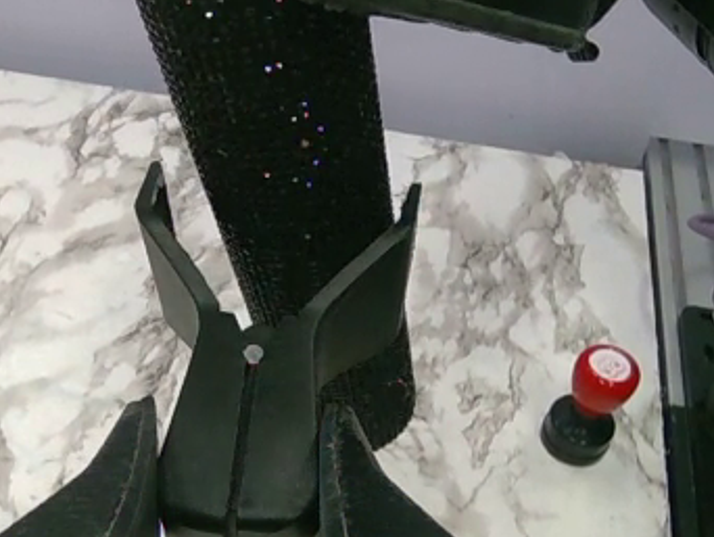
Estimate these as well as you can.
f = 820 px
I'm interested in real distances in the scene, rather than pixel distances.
Next, the distance between pixel <293, 32> and pixel <249, 235>.
about 0.045 m
Next, the distance between pixel <312, 74> and pixel <531, 301>.
about 0.487 m
Next, the distance between pixel <165, 49> and pixel <627, 456>.
about 0.454 m
Depth reading at pixel <355, 122>?
about 0.152 m
Depth check: is pixel <531, 301> in front of pixel <312, 74> from the camera's point of view?
no
